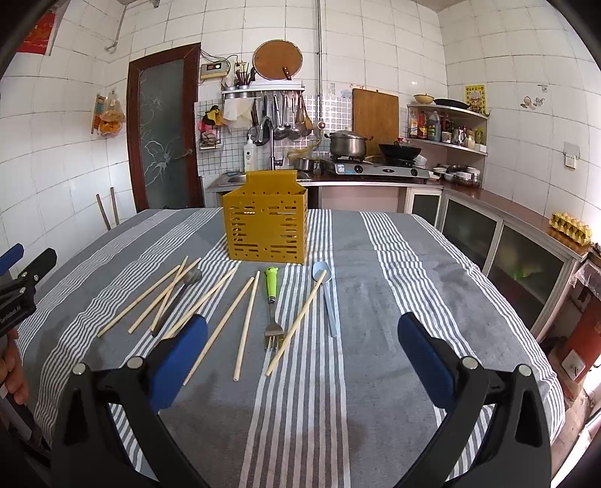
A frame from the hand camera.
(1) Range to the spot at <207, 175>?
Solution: 160 centimetres from the camera.
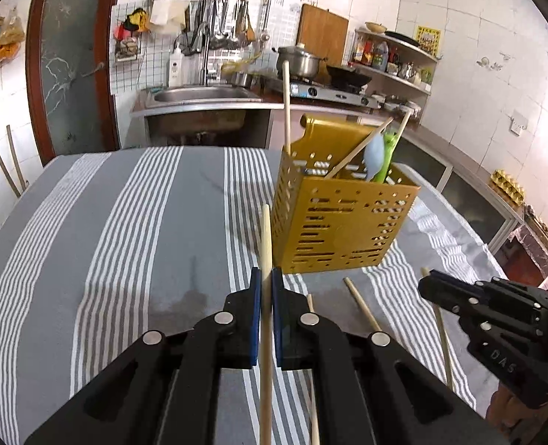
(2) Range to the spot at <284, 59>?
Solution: 100 centimetres from the camera.
